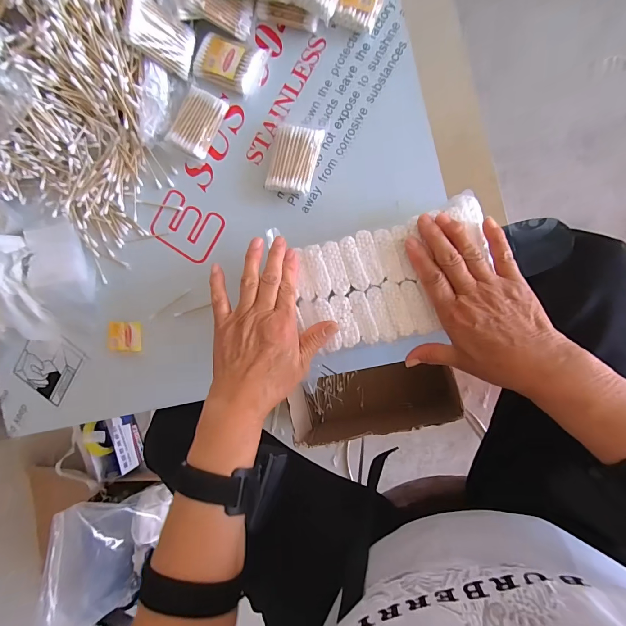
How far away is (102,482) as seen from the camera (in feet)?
2.883

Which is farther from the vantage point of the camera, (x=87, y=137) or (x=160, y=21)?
(x=87, y=137)

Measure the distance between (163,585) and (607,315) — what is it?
0.447 metres

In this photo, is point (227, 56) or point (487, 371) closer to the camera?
point (487, 371)

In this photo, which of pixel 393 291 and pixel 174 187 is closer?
pixel 393 291

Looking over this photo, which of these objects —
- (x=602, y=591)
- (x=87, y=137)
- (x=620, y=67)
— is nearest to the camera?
(x=602, y=591)

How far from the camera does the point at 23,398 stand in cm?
50.0

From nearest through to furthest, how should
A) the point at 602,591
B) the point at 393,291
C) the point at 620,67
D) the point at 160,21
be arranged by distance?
the point at 602,591 < the point at 393,291 < the point at 160,21 < the point at 620,67

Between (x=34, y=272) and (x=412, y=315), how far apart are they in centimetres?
49.4

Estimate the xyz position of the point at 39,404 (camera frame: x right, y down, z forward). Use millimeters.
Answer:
(-397, 133, 500)

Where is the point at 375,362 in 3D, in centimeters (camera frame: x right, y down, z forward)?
(7.6, 6.0, 41.6)

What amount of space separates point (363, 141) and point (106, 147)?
1.091 feet

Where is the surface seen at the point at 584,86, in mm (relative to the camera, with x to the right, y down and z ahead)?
(600, -501, 761)

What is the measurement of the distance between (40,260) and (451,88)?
22.00 inches

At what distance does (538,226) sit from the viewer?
0.370m

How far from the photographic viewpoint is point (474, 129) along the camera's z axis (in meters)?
0.380

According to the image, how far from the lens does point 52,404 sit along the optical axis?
1.622 feet

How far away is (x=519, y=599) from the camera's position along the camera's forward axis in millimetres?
178

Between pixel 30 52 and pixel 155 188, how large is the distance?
0.177 m

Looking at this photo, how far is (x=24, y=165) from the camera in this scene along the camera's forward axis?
0.448m

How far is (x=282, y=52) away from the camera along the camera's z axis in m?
0.422

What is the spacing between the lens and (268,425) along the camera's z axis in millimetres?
911

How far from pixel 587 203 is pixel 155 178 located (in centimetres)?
89.4
